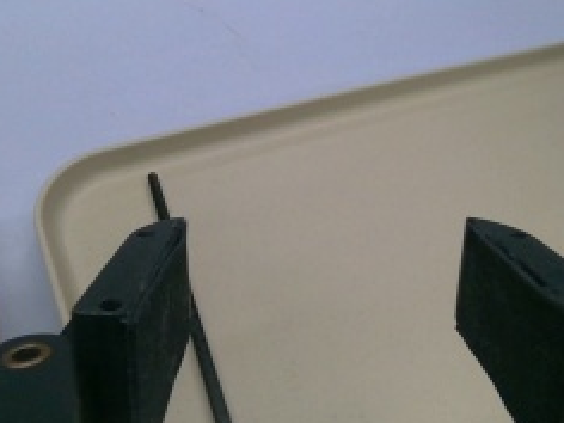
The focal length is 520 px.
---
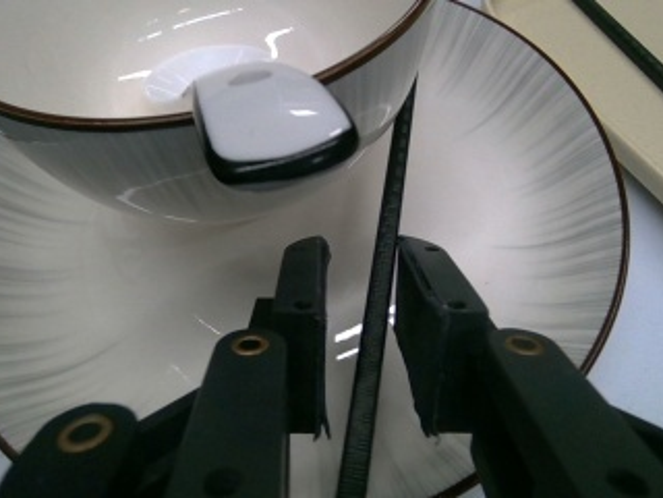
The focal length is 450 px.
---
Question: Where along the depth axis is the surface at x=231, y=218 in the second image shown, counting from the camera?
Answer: That's 11 centimeters.

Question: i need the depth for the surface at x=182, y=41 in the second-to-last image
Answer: The camera is 32 centimeters from the surface at x=182, y=41 in the second-to-last image.

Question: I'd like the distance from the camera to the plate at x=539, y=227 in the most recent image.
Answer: Depth: 13 centimeters.

